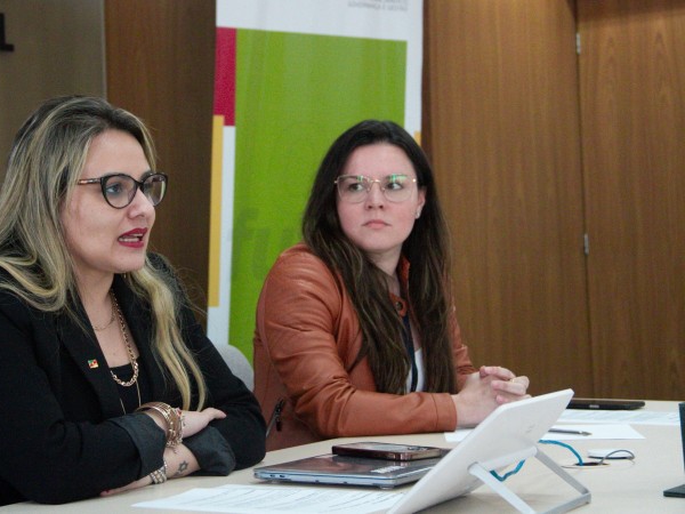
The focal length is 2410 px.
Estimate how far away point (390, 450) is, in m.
3.052
